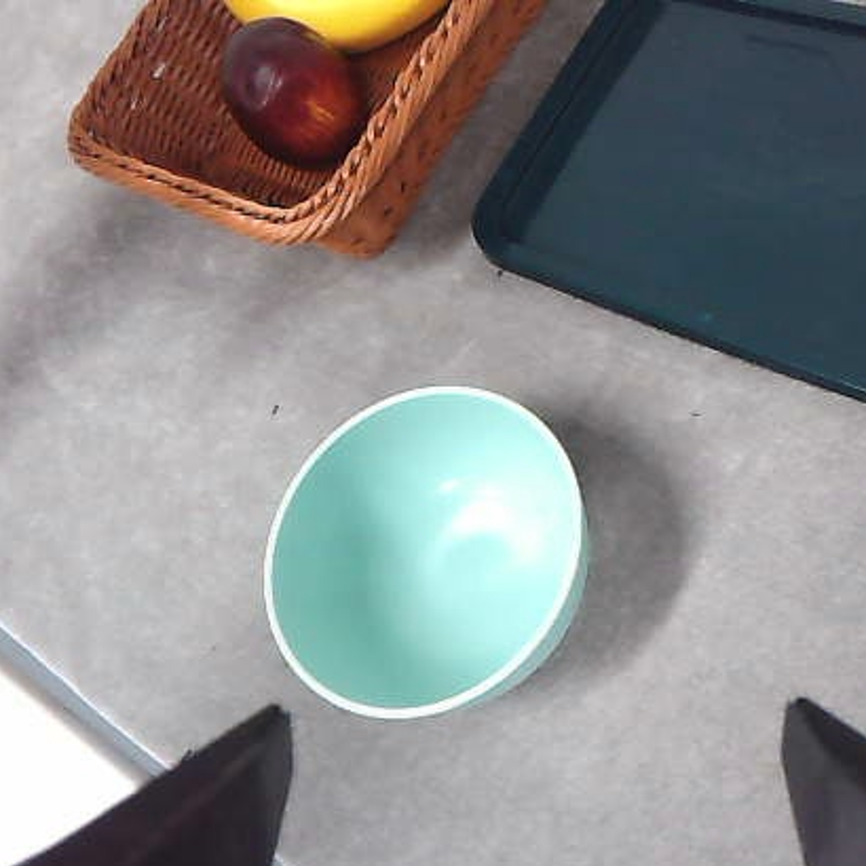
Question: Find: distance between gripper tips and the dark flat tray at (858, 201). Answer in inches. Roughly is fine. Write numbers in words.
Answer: twelve inches

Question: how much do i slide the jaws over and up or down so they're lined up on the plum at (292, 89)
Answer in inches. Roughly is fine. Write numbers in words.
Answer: four inches left / four inches up

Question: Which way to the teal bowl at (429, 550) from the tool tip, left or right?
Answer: left

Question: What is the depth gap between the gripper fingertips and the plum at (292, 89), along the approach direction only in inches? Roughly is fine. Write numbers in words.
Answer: fourteen inches

